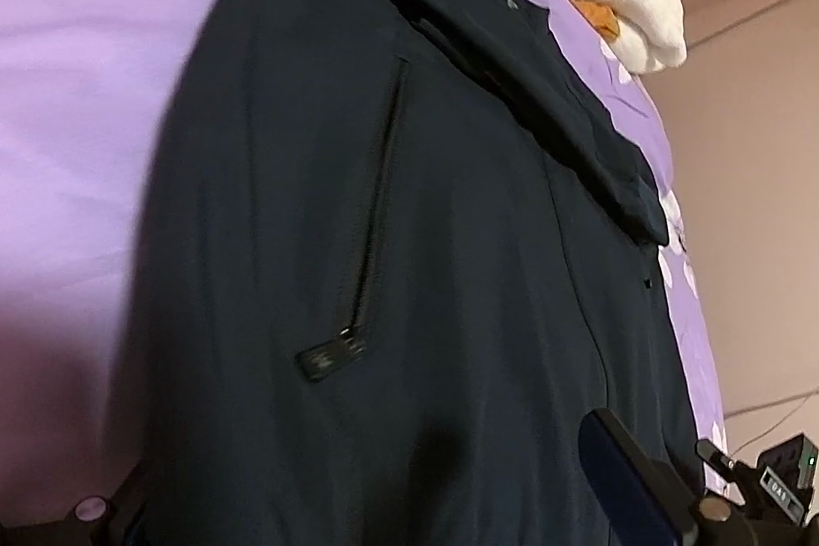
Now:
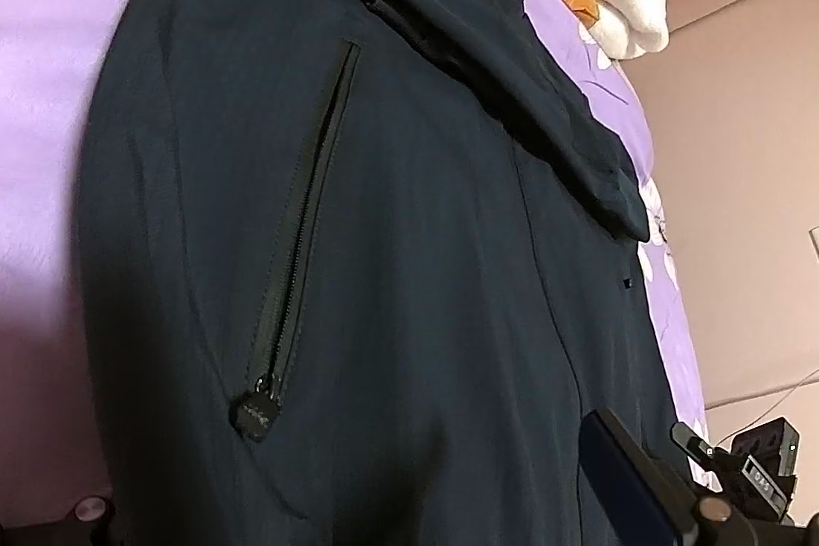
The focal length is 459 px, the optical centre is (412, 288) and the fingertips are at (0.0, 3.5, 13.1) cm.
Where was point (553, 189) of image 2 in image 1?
[579, 194]
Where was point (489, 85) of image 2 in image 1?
[521, 98]
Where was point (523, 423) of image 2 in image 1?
[558, 399]
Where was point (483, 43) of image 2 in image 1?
[516, 60]
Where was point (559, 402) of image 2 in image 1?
[590, 386]
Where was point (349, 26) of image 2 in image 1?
[400, 44]
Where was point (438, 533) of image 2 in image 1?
[487, 481]
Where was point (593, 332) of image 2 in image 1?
[617, 327]
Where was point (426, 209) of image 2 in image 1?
[472, 205]
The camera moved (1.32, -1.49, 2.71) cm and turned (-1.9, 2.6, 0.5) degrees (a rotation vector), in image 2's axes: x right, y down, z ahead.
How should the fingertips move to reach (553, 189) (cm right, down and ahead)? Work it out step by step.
Match in image 1: (579, 194)
Lens distortion: small
Corrected for the turn = (579, 194) rotated by (1.9, -2.6, -0.5) degrees = (556, 178)
Parallax in y = 178 - 189 = -11 px
Pixels from centre = 178 - 288 = -110 px
Depth = (focal length * move down - pixels from centre * move ahead) / parallax = (459 * (-1.49) - (-110) * 2.71) / (-11) = (-683.91 - (-298.1)) / (-11) = -385.81 / (-11) = 35.1 cm
Right of the camera: about 11.3 cm
Down from the camera: about -8.0 cm
From the fingertips = (right, down, depth) - fingertips = (11.3, -8.0, 35.1) - (0.0, 3.5, 13.1) = (11.3, -11.5, 22.0) cm
Would the fingertips close on that exact spot? no
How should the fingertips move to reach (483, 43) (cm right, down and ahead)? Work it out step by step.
Match in image 1: (516, 60)
Lens distortion: too large to triangulate
Depth by eye: about 28.1 cm
Right of the camera: about 4.9 cm
Down from the camera: about -16.9 cm
From the fingertips = (right, down, depth) - fingertips = (4.9, -16.9, 28.1) - (0.0, 3.5, 13.1) = (4.9, -20.4, 15.0) cm
Would the fingertips close on that exact spot? no
